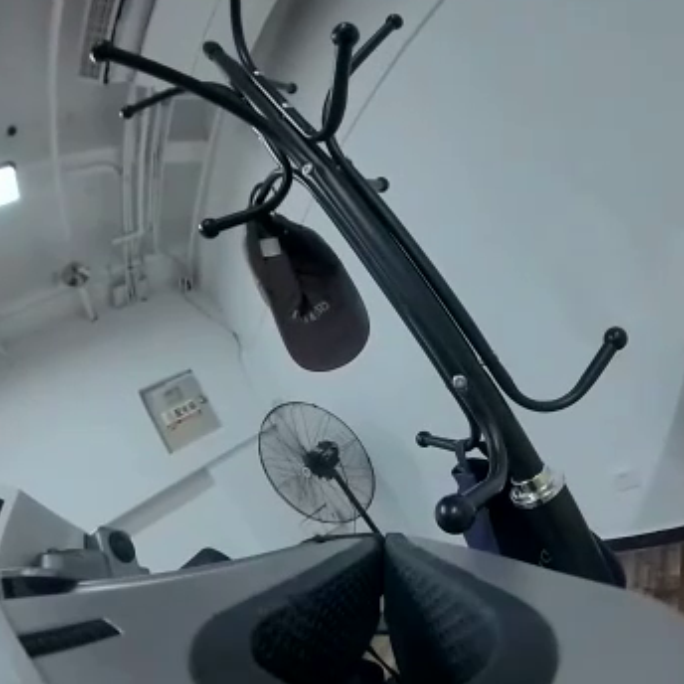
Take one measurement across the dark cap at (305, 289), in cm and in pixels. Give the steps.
Real size ≈ 13.4 cm
Edges: (269, 307), (345, 272)
Size in pixels = √((345 − 269)² + (307 − 272)²) = 84 px
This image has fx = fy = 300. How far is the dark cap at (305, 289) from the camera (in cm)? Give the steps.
Distance = focal length × real size / size in pixels = 300 × 13.4 / 84 = 47.9 cm
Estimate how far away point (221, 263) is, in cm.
223.3
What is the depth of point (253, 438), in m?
2.337
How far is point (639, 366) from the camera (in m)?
0.795
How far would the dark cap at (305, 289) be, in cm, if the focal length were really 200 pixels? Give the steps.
Distance = focal length × real size / size in pixels = 200 × 13.4 / 84 = 31.9 cm
